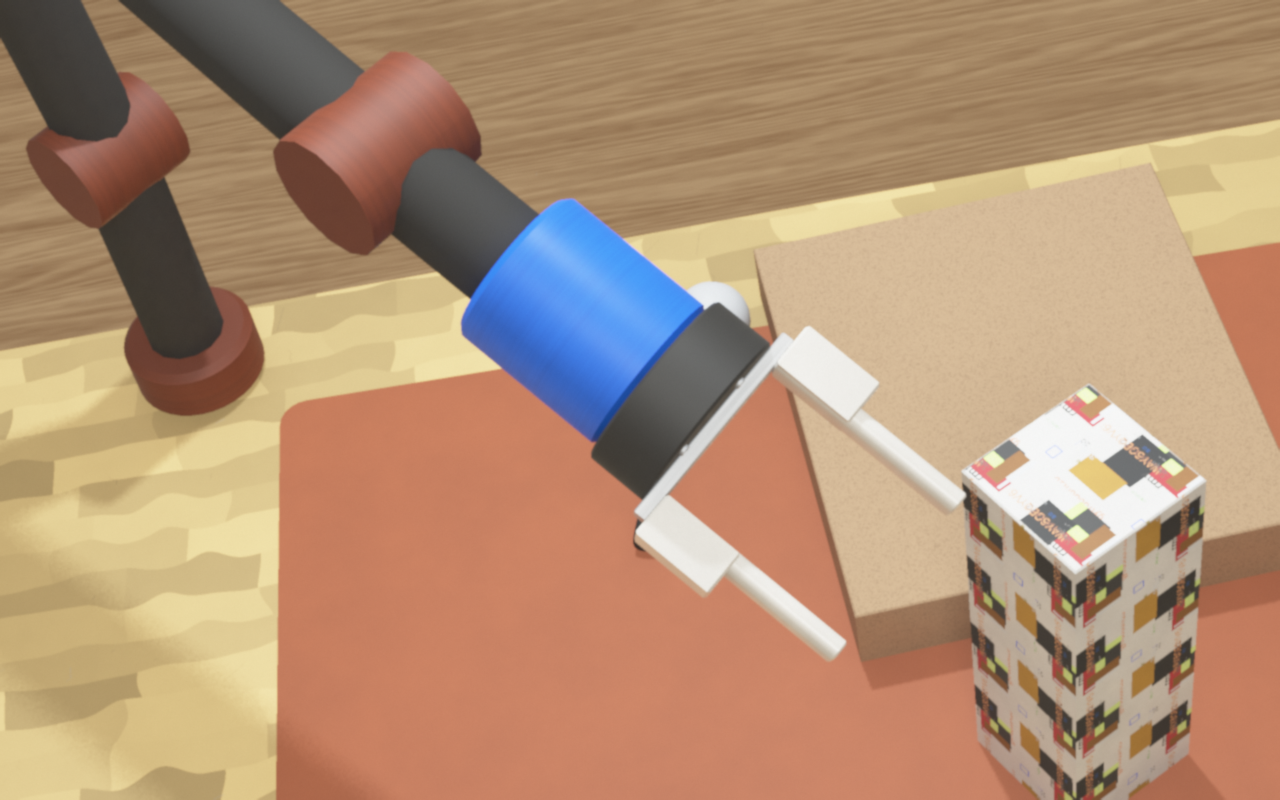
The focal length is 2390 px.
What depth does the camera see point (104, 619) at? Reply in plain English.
Looks like 126.2 centimetres.
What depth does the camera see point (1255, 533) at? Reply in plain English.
Looks like 114.9 centimetres.
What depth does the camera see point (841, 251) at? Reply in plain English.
Looks like 130.0 centimetres.
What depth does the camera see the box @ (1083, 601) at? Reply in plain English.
Looks like 95.8 centimetres.
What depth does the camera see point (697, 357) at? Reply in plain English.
Looks like 90.4 centimetres.
